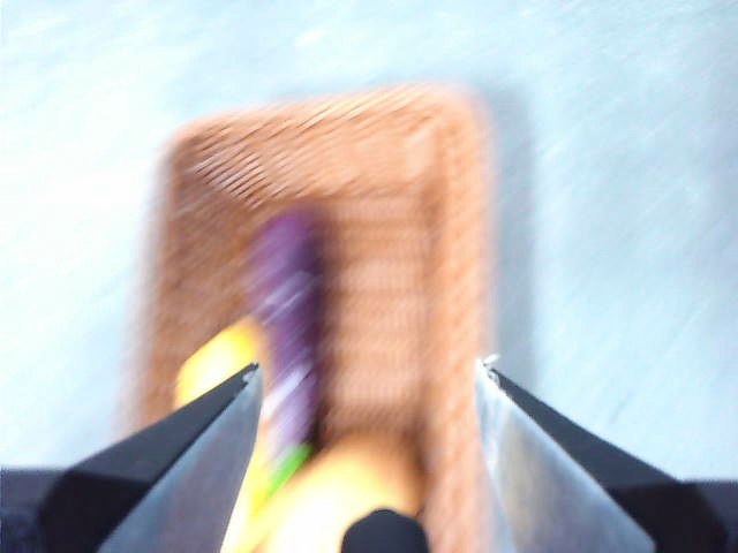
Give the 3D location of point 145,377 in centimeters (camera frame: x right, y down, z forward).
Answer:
(-12.7, 5.6, 28.5)

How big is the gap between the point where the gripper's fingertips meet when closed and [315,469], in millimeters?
137

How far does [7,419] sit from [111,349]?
0.364ft

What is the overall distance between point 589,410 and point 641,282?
71 millimetres

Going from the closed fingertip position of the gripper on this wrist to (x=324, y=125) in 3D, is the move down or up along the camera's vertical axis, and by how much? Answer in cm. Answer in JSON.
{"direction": "up", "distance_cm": 10.6}

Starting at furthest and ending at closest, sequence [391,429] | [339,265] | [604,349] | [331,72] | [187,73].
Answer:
1. [187,73]
2. [331,72]
3. [339,265]
4. [391,429]
5. [604,349]

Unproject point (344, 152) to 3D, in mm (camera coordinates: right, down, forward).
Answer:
(-20, -70, 298)

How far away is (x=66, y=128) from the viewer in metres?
0.434

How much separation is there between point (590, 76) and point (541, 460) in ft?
0.859

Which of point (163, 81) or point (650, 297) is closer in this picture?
point (650, 297)

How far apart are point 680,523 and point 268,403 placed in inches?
9.48

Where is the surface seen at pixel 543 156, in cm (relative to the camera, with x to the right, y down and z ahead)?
(9.4, -6.8, 29.8)

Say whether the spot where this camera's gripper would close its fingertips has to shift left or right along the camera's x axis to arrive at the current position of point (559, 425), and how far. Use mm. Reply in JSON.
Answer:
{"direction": "right", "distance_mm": 34}

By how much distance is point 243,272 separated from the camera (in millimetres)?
335

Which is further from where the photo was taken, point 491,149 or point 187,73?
point 187,73

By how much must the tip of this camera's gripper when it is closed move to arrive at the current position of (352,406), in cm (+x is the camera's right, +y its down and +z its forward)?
(-1.5, 5.1, 17.0)

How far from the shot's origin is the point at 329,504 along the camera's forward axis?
238 millimetres

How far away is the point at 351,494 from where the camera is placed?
23.7 centimetres

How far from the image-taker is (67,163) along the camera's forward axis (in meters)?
0.426

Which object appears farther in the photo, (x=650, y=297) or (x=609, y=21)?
(x=609, y=21)

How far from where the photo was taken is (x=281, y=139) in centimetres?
29.5

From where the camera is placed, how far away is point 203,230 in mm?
313

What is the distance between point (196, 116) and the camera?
390 millimetres

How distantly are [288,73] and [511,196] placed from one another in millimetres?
185

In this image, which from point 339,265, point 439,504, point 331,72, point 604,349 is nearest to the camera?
point 439,504

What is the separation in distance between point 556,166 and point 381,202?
0.339 ft

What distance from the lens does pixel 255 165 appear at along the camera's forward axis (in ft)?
1.046
